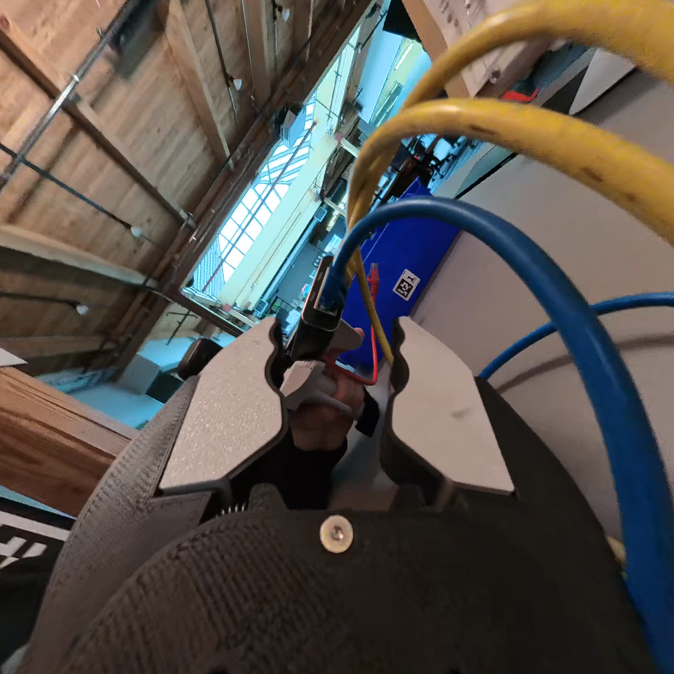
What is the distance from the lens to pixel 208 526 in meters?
0.051

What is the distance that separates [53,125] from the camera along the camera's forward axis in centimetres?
242.5

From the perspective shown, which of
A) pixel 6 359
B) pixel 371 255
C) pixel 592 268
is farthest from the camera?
pixel 6 359

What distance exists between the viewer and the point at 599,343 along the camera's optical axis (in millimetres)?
48

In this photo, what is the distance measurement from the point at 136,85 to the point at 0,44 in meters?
1.197

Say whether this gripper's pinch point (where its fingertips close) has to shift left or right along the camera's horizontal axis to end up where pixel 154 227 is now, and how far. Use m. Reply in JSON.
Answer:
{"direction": "left", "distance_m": 2.878}

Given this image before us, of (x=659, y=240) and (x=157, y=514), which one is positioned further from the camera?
(x=659, y=240)

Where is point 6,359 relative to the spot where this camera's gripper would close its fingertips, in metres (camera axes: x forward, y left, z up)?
(0.675, 0.959, -0.074)

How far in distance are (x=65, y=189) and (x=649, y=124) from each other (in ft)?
13.756

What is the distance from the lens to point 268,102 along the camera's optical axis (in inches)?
195.44

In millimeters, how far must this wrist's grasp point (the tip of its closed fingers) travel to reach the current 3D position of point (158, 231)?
5586

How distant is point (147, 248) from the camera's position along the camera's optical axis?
4.601 meters

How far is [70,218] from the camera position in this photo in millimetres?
3086

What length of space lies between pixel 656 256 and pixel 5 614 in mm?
578

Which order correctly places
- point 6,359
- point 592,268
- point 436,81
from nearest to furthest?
point 436,81, point 592,268, point 6,359

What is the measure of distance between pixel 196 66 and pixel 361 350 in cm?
420.2

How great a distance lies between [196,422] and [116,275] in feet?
16.078

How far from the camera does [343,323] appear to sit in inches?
9.81

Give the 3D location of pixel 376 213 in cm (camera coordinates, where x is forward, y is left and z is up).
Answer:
(9.3, -1.3, 4.0)

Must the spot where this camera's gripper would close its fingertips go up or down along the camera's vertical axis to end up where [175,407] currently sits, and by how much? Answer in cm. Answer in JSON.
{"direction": "down", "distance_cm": 2.8}

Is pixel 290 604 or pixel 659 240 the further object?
pixel 659 240

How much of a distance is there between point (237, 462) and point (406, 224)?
42.2cm

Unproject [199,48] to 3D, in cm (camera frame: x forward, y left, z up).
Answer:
(331.7, 160.8, 337.9)

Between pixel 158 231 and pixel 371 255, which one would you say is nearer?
pixel 371 255

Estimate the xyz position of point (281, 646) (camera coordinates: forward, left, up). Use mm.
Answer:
(39, 8, -42)

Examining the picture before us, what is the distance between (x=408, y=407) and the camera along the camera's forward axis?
0.262 feet

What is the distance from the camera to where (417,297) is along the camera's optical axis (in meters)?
0.435
